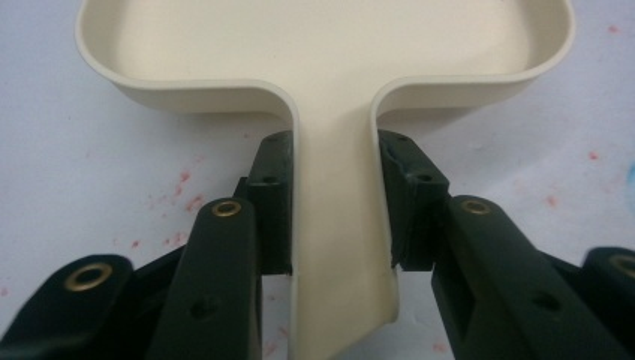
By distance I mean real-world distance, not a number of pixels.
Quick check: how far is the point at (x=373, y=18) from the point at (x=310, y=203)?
Approximately 77 millimeters

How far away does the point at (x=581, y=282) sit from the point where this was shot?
Approximately 60 millimeters

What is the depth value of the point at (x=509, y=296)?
Approximately 49 millimeters

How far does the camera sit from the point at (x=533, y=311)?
Approximately 47 millimeters

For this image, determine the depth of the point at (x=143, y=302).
Approximately 59 millimeters

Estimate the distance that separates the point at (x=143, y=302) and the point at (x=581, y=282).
Approximately 81 millimeters

